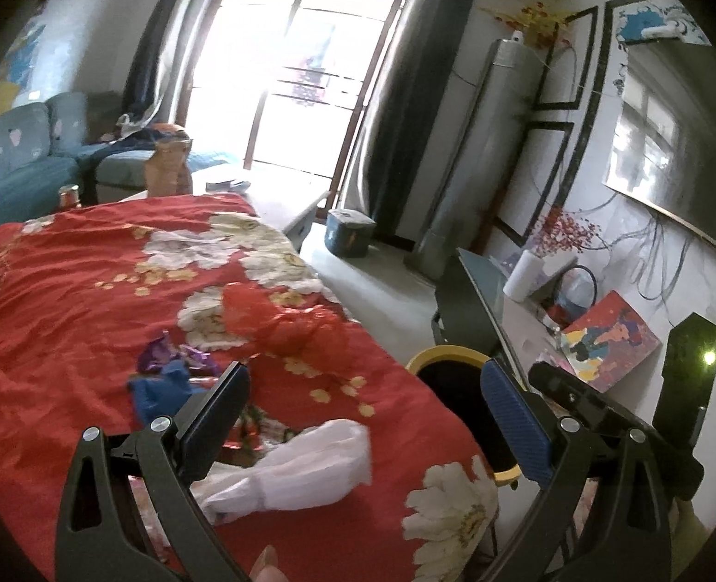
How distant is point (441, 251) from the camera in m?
1.83

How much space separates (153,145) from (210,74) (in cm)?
95.3

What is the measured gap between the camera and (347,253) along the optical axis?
6.011 ft

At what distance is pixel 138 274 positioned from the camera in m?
0.31

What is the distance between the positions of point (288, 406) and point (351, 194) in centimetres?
190.7

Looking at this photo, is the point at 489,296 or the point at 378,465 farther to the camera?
the point at 489,296

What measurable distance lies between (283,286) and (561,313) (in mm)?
1004

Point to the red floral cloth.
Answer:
(86, 290)

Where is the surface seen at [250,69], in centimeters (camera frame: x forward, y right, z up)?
(171.2, -90.7, 185.1)

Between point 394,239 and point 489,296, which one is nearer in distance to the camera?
point 489,296

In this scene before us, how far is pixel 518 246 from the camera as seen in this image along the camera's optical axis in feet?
4.71

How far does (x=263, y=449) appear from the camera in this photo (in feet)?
0.61

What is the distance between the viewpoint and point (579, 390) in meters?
0.12

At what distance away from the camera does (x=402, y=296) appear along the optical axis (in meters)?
1.66

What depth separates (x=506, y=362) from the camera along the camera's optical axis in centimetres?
72.3

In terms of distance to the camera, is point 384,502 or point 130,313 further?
point 130,313

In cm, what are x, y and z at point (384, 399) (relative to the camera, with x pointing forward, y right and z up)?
(28.2, 2.7, -11.3)

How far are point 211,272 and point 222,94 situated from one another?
2.43 m
